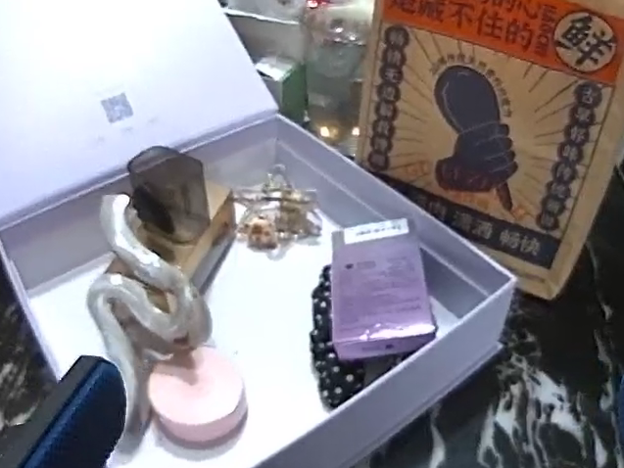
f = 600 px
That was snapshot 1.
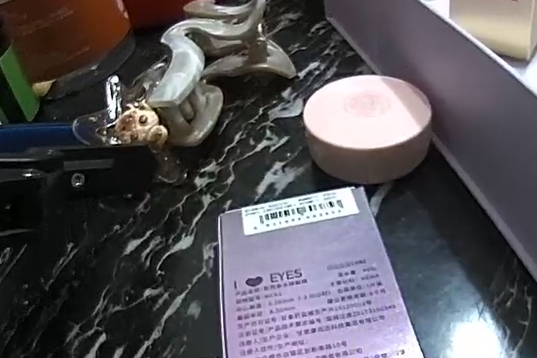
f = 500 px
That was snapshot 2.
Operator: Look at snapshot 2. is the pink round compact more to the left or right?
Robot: right
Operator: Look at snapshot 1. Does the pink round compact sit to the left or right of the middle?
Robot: left
